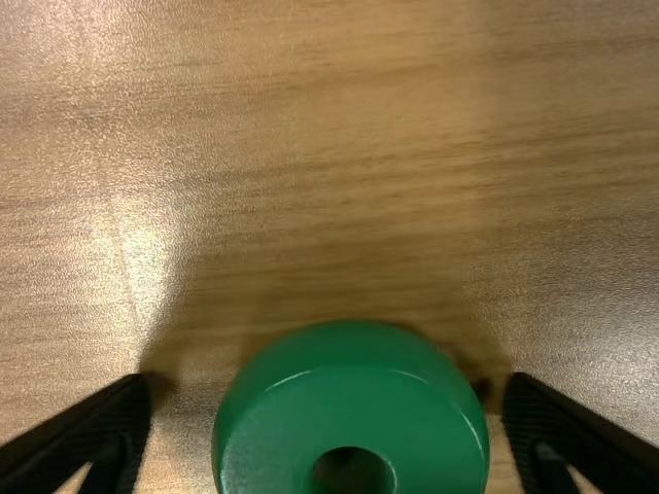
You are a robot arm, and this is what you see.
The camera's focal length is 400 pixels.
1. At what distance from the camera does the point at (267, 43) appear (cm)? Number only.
7.8
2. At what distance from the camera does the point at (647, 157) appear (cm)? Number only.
8.4
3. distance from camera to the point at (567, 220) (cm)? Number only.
8.7
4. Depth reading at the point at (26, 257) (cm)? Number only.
8.9
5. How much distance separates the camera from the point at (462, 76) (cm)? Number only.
8.0
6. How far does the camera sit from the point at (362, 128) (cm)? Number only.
8.2
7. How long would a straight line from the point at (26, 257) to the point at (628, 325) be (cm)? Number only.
14.0
